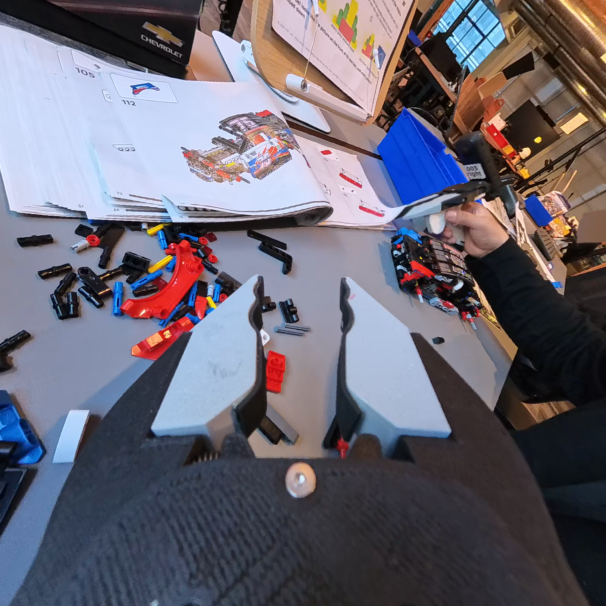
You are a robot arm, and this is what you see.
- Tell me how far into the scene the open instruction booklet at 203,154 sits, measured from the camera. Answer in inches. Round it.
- roughly 10 inches
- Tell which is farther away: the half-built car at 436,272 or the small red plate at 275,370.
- the half-built car
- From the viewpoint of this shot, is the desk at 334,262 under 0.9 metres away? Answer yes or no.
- yes
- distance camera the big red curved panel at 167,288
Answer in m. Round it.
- roughly 0.19 metres
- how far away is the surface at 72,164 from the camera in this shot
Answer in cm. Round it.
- roughly 19 centimetres
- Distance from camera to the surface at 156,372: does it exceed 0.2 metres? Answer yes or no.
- no
